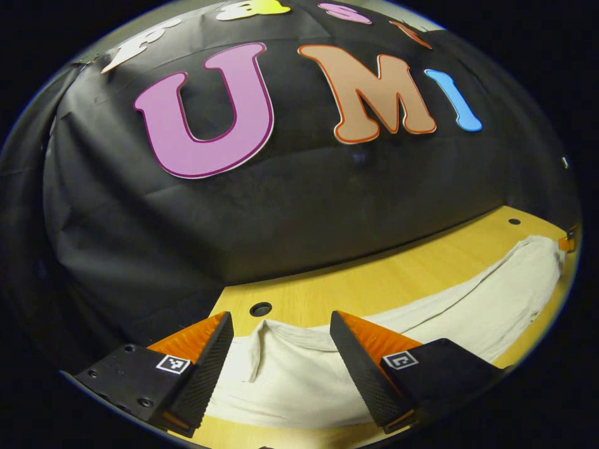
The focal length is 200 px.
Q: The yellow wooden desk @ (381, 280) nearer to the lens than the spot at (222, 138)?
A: no
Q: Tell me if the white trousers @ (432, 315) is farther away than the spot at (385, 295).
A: no
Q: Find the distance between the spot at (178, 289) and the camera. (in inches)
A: It's roughly 17.5in from the lens.
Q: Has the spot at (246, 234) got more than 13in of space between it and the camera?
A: yes
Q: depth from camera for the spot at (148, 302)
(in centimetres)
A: Close to 40.1cm.
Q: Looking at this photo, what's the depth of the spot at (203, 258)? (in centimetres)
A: 43.9cm or so.
